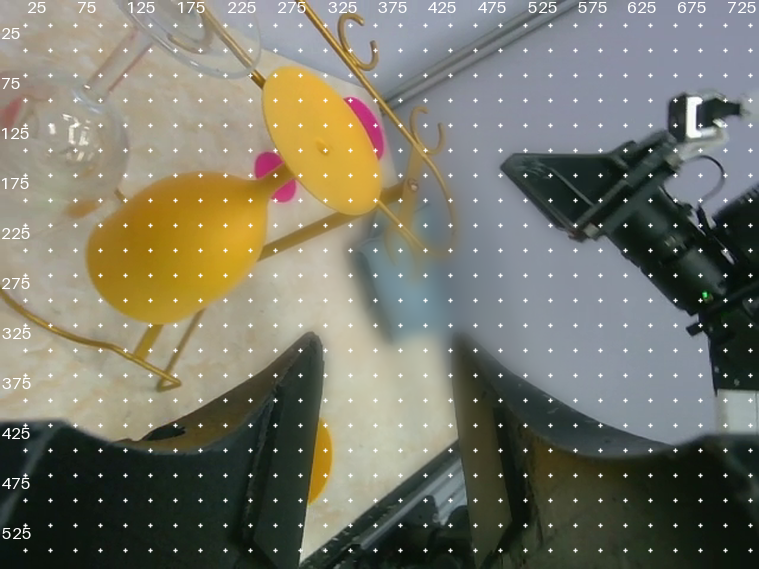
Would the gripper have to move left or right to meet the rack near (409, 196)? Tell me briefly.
Easy: right.
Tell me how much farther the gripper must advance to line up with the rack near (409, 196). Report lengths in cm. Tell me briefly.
14.6 cm ahead.
